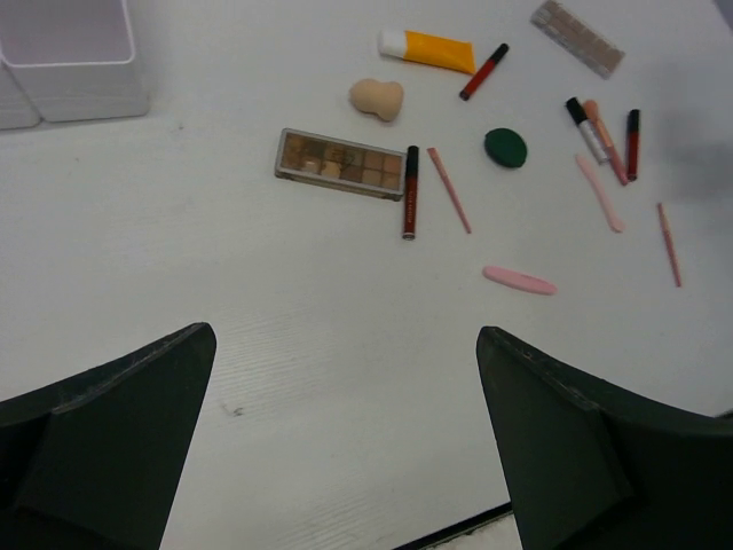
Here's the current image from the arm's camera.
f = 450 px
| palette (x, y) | (x=339, y=163) |
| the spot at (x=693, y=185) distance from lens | 54.8 centimeters |
